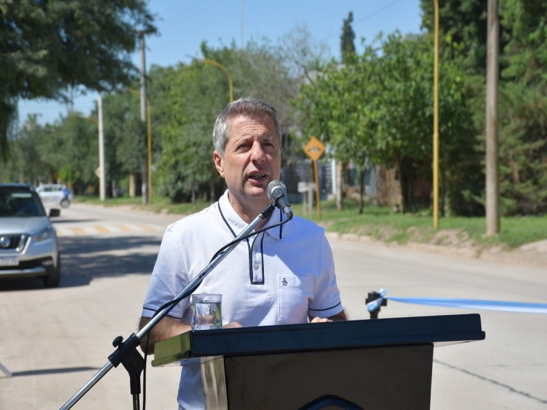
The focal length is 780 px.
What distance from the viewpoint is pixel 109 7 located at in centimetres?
1755

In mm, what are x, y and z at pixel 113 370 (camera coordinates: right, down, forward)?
(-1500, 1551, 7336)

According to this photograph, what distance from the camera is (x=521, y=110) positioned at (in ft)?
87.1

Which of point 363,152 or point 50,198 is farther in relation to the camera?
point 50,198

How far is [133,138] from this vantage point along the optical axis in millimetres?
59781

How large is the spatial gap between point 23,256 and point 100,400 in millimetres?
7306

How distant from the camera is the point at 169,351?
220 centimetres

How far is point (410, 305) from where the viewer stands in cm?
1082

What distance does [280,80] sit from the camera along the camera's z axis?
3962 cm

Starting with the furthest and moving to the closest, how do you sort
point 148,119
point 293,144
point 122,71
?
point 148,119
point 293,144
point 122,71

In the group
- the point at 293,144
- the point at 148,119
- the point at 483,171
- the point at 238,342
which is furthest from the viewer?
the point at 148,119

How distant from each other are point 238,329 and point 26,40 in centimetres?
1582

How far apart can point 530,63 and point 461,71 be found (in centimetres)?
264

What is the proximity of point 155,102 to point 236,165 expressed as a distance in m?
63.0

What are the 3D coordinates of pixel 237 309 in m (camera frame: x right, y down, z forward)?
(-0.13, 0.37, 2.77)

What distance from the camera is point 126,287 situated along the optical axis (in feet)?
43.7

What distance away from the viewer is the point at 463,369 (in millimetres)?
7090

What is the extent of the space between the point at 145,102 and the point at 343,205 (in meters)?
20.1

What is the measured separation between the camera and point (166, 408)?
597 centimetres

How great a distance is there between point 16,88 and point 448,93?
16054 millimetres

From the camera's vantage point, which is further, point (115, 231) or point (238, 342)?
point (115, 231)

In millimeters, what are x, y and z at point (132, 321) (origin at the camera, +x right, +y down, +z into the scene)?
(-1761, 1454, 9781)

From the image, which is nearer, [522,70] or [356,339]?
[356,339]
